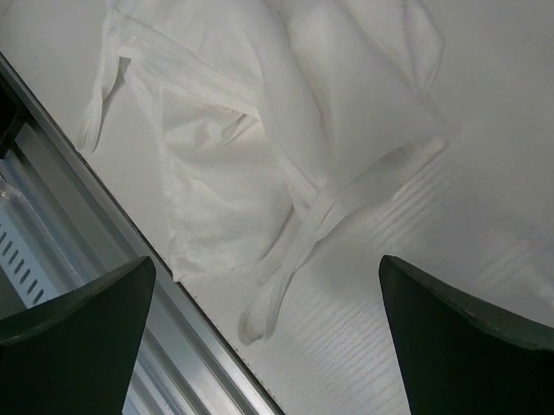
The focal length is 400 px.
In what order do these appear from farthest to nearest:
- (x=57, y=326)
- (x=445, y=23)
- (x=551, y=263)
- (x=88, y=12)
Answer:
1. (x=88, y=12)
2. (x=445, y=23)
3. (x=551, y=263)
4. (x=57, y=326)

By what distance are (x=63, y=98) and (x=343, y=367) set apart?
29.8cm

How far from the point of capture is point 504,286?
0.651ft

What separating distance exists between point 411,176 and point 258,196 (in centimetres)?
9.1

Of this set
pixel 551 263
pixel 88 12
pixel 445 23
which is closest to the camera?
pixel 551 263

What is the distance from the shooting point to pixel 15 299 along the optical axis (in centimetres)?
33.2

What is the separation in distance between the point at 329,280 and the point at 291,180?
64mm

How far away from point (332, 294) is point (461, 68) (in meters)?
0.141

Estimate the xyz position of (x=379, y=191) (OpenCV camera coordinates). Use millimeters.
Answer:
(57, -9, 224)

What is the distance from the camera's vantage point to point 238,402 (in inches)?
9.79

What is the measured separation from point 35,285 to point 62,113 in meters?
0.146

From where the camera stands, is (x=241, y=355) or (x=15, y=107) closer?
(x=241, y=355)

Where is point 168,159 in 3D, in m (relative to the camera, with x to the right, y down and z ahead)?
(-0.076, -0.034, 0.277)

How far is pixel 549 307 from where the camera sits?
19.1 cm

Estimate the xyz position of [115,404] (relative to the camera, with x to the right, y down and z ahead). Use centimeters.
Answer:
(-4.8, 5.8, 11.3)

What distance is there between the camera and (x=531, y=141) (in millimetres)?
198

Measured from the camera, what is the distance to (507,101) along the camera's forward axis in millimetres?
203

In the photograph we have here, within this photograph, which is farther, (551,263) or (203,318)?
(203,318)

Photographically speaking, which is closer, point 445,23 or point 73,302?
point 73,302

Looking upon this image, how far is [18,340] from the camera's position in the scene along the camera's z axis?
7.2 centimetres

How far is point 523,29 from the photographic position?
0.202 m

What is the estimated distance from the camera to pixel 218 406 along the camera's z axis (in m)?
0.254

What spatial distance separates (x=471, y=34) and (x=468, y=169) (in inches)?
2.80
